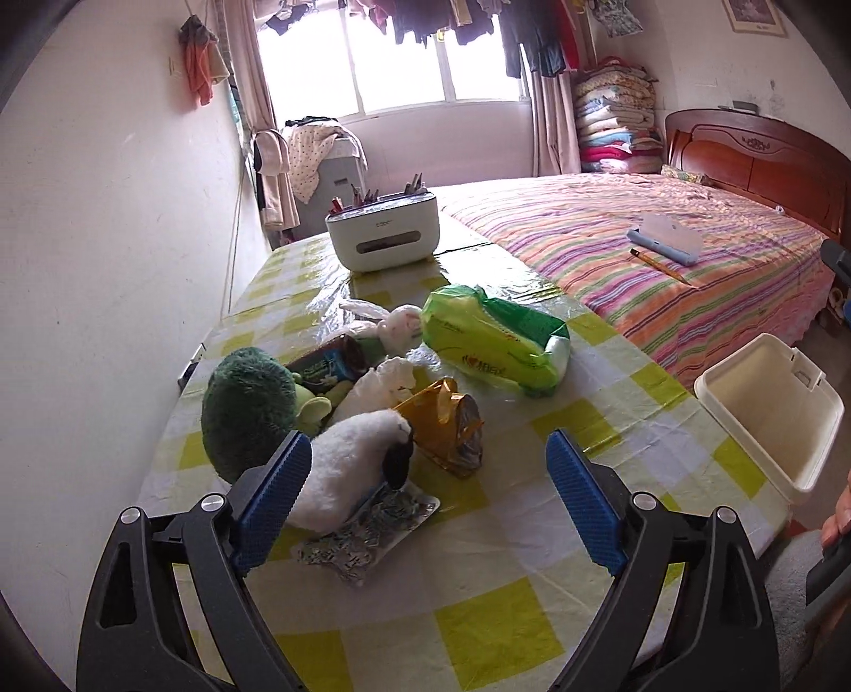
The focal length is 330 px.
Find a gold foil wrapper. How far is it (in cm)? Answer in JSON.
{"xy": [447, 426], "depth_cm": 21.4}
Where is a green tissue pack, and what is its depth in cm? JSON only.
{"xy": [494, 340], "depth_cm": 25.9}
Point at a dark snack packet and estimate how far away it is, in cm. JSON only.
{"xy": [329, 365], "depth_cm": 27.6}
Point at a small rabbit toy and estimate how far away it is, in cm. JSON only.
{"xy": [399, 327], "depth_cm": 31.3}
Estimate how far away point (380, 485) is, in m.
0.192
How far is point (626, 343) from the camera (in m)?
0.304
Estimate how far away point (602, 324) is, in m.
0.338
